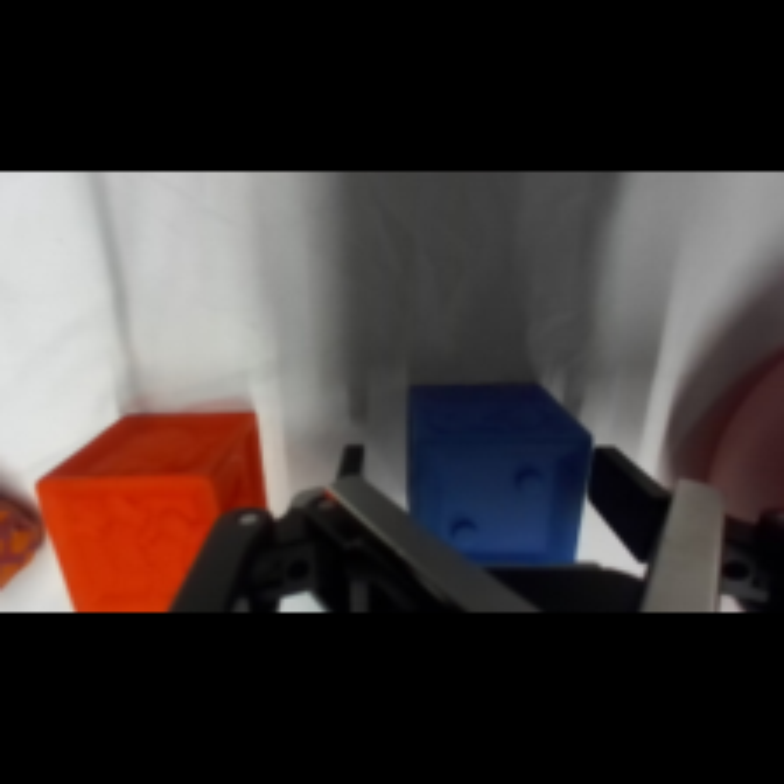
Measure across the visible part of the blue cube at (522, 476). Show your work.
Physical size ≈ 5.8 cm
Edge pixels: (407, 476), (586, 476)
Apparent size = 586 − 407 = 179 px
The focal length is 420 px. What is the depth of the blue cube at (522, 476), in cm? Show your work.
Depth = focal length × physical size ÷ apparent size = 420 × 5.8 ÷ 179 = 13.6 cm
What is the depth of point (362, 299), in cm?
16.6
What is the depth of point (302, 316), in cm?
16.8
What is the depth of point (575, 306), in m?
0.168
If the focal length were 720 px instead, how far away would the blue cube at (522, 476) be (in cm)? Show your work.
Depth = focal length × physical size ÷ apparent size = 720 × 5.8 ÷ 179 = 23.3 cm
